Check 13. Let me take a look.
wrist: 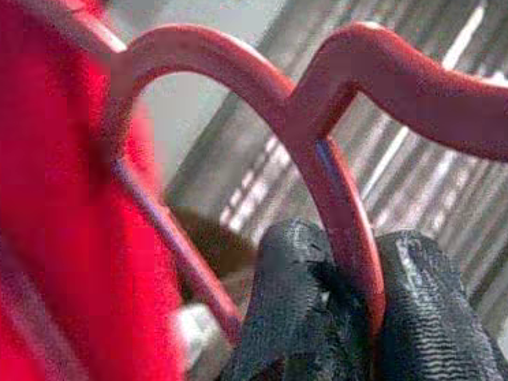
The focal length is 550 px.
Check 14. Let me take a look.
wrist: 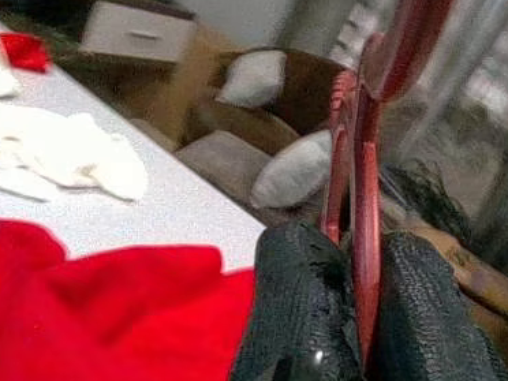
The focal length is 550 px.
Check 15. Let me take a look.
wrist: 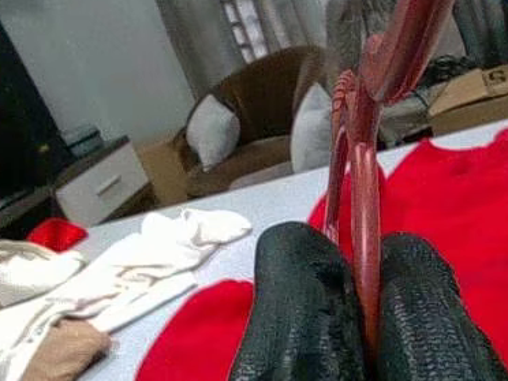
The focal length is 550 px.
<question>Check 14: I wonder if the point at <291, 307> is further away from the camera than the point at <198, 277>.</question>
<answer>no</answer>
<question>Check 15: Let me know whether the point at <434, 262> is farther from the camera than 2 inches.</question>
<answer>yes</answer>
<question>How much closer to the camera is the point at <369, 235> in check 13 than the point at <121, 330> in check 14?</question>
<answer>14.8 inches</answer>
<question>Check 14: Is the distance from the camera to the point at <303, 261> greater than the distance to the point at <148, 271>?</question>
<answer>no</answer>
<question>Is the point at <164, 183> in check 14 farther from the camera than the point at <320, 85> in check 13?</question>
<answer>yes</answer>
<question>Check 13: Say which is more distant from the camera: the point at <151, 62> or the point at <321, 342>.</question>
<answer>the point at <151, 62></answer>
